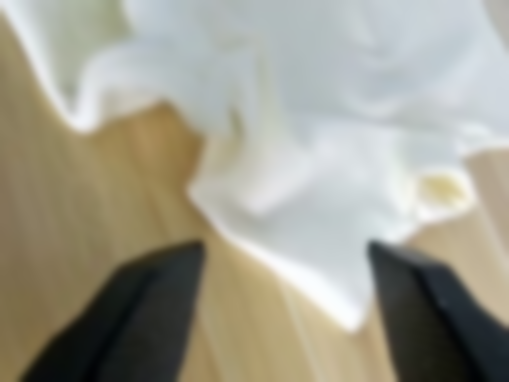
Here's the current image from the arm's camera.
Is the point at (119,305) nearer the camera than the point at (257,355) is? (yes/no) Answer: yes
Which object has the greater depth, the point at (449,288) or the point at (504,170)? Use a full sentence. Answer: Depth comparison of the point at (449,288) and the point at (504,170): the farther is the point at (504,170).
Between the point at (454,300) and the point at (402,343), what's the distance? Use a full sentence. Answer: Measured point to point, the point at (454,300) and the point at (402,343) are 2.0 cm apart.
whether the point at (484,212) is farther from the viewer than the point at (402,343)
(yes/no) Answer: yes
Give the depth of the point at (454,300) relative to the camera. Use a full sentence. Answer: Judging by eye, the point at (454,300) is 6.0 cm from the camera.
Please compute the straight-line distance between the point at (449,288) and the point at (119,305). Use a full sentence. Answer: A string stretched from the point at (449,288) to the point at (119,305) would measure 6.8 cm.
